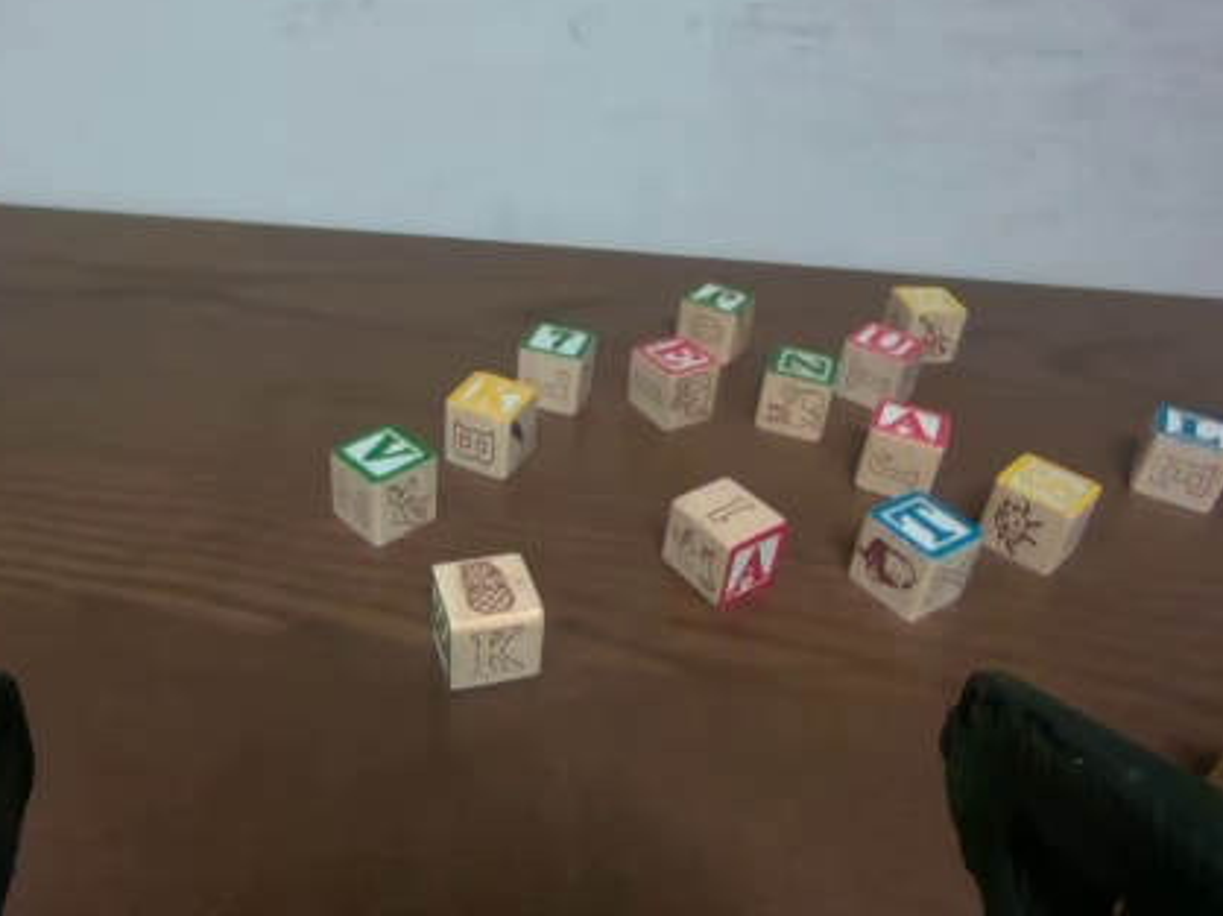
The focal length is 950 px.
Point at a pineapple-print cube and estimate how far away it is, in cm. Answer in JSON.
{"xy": [484, 607], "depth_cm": 29.5}
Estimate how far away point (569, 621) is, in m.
0.333
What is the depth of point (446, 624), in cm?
29.5
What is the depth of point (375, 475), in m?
0.351
